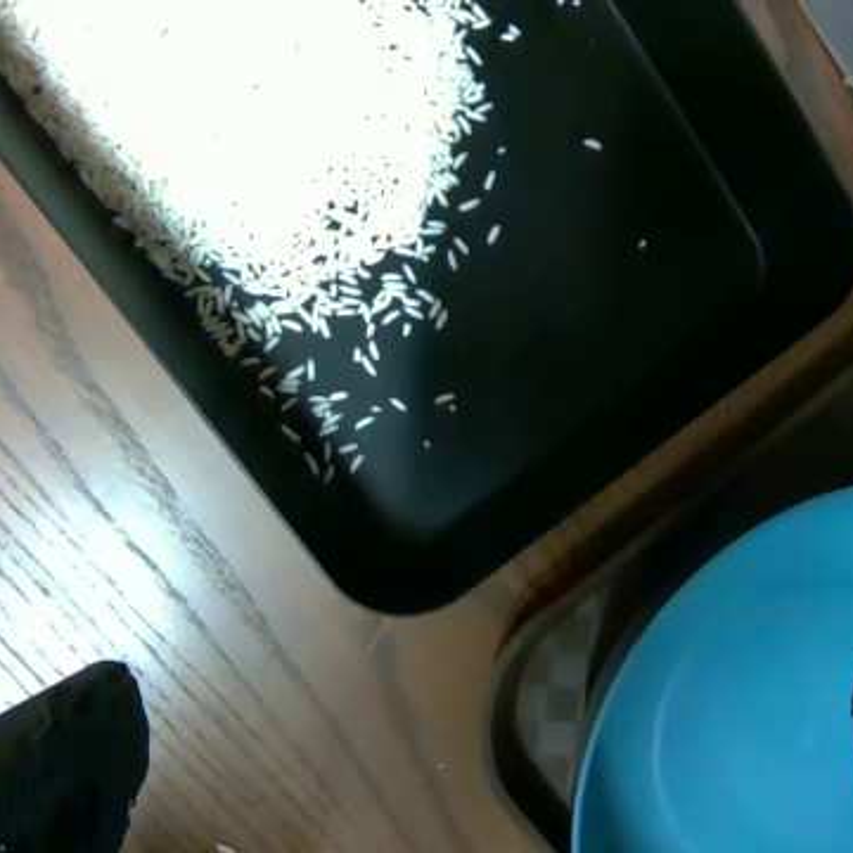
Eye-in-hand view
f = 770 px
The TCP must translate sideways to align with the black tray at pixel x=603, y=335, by 3.5 cm right.
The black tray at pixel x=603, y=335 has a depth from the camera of 25.5 cm.
